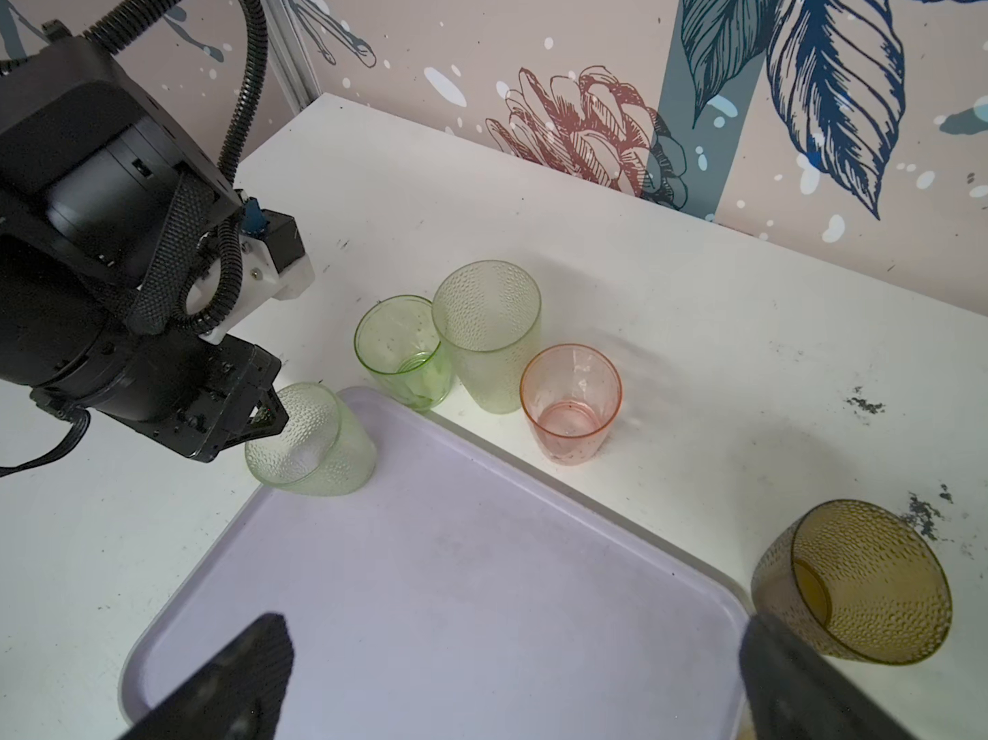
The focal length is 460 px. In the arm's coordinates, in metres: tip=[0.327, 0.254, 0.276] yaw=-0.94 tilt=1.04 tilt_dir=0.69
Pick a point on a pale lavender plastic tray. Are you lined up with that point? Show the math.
Pale lavender plastic tray: at (516, 649)
Where the gripper would land if lowered straight down: (548, 669)
Gap right in the image ~ -0.023 m
Gap up in the image ~ 0.012 m
Image right, in the arm's axes = (cos(yaw), sin(yaw)) = (cos(-0.94), sin(-0.94)) = (0.590, -0.808)
Image up, in the arm's axes = (-sin(yaw), cos(yaw)) = (0.808, 0.590)
Move = gap right * image right + gap up * image up = -0.023 * (0.590, -0.808) + 0.012 * (0.808, 0.590) = (-0.004, 0.026) m
Goal = tip + move = (0.327, 0.254) + (-0.004, 0.026) = (0.323, 0.280) m
Distance to move = sqrt((-0.004)**2 + 0.026**2) = 0.026 m
Lined up (within 0.02 m)? 0.026 >= 0.02, so no
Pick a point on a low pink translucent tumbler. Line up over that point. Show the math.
Low pink translucent tumbler: at (570, 389)
Where the gripper would land if lowered straight down: (548, 669)
Gap right in the image ~ 0.028 m
Gap up in the image ~ 0.193 m
Image right, in the arm's axes = (cos(yaw), sin(yaw)) = (cos(-0.94), sin(-0.94)) = (0.590, -0.808)
Image up, in the arm's axes = (-sin(yaw), cos(yaw)) = (0.808, 0.590)
Move = gap right * image right + gap up * image up = 0.028 * (0.590, -0.808) + 0.193 * (0.808, 0.590) = (0.172, 0.091) m
Goal = tip + move = (0.327, 0.254) + (0.172, 0.091) = (0.499, 0.345) m
Distance to move = sqrt(0.172**2 + 0.091**2) = 0.195 m
Already lined up (within 0.02 m)? 0.195 >= 0.02, so no
